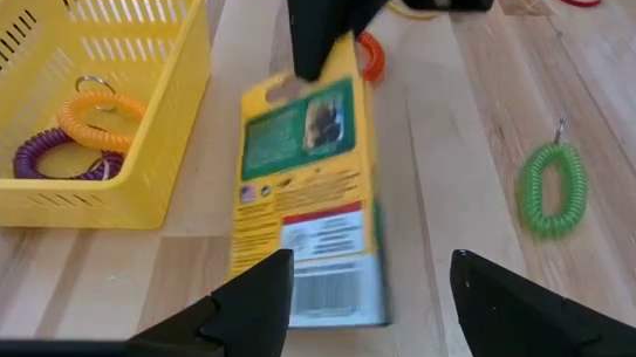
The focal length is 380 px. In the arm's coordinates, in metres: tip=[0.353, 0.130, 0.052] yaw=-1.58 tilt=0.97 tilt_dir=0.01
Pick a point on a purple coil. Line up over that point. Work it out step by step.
Purple coil: pixel (52, 153)
Going straight down, the gripper lands at: (364, 330)
Offset right in the picture ≈ -0.173 m
Offset up in the picture ≈ 0.094 m
Picture right, in the arm's axes = (cos(yaw), sin(yaw)) = (cos(-1.58), sin(-1.58)) = (-0.009, -1.000)
Picture up, in the arm's axes = (-sin(yaw), cos(yaw)) = (1.000, -0.009)
Move = offset right × picture right + offset up × picture up = -0.173 × (-0.009, -1.000) + 0.094 × (1.000, -0.009) = (0.096, 0.172) m
New position = tip + move = (0.353, 0.130) + (0.096, 0.172) = (0.449, 0.302) m
Distance to move = √(0.096² + 0.172²) = 0.197 m
Lined up to begin with (within 0.02 m)? 0.197 ≥ 0.02, so no
